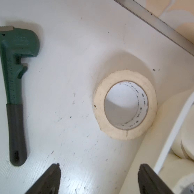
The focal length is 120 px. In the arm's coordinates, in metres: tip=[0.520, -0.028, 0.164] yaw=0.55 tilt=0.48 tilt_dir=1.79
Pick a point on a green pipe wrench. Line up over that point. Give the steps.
Green pipe wrench: pixel (14, 71)
Where the gripper would land: (88, 128)
Gap right in the image ≈ -0.123 m
Gap up in the image ≈ 0.096 m
Image right, in the arm's axes = (cos(yaw), sin(yaw)) = (cos(0.55), sin(0.55)) = (0.853, 0.523)
Image up, in the arm's axes = (-sin(yaw), cos(yaw)) = (-0.523, 0.853)
Move = gap right × image right + gap up × image up = -0.123 × (0.853, 0.523) + 0.096 × (-0.523, 0.853) = (-0.155, 0.018) m
Goal = tip + move = (0.520, -0.028) + (-0.155, 0.018) = (0.365, -0.010) m
Distance to move = √((-0.155)² + 0.018²) = 0.156 m
Lined up before the move (within 0.02 m)? 0.156 ≥ 0.02, so no
